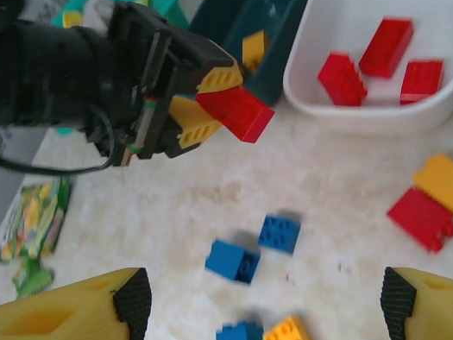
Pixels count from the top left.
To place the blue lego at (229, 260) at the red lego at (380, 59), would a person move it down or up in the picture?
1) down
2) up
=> 2
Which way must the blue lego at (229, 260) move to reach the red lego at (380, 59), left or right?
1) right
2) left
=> 1
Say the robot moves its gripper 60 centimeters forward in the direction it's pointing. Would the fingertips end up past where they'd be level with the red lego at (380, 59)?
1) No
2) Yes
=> 2
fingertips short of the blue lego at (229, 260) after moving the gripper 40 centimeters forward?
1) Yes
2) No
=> 2
